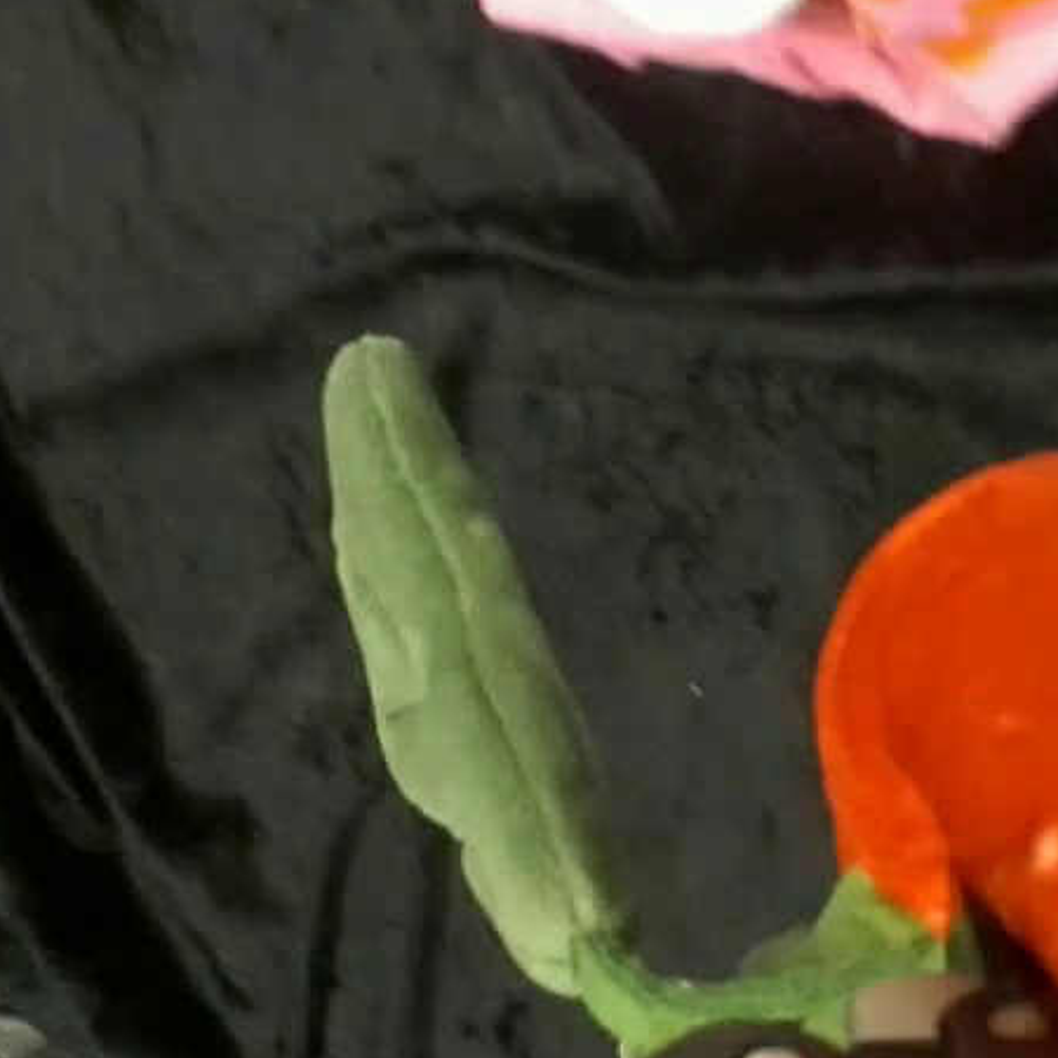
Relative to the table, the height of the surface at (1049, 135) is 0.000 m.
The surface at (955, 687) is 0.195 m above the table.
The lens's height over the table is 0.341 m.
